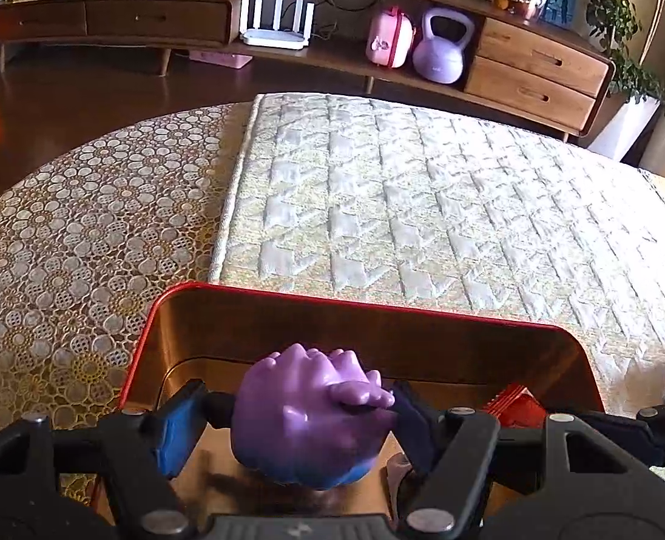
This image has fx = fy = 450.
Camera distance of the spot at 516,105? No need to be exact. Write numbers in words.

One hundred forty-six centimetres.

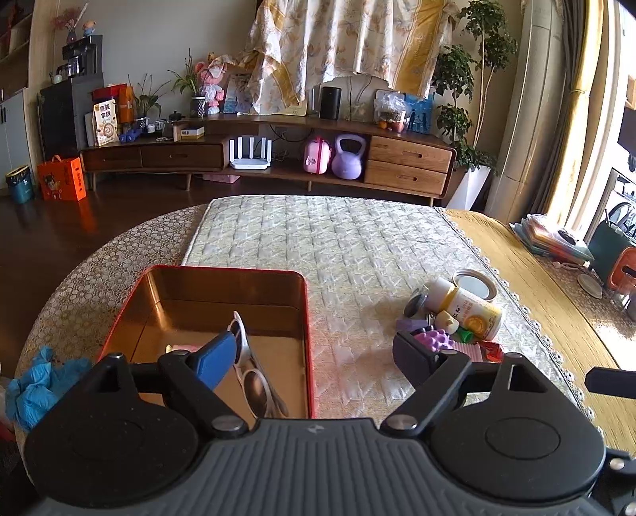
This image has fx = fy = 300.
Camera distance of the spot at 224,219? No need to be exact. Write numbers in words.

Fifty-one centimetres.

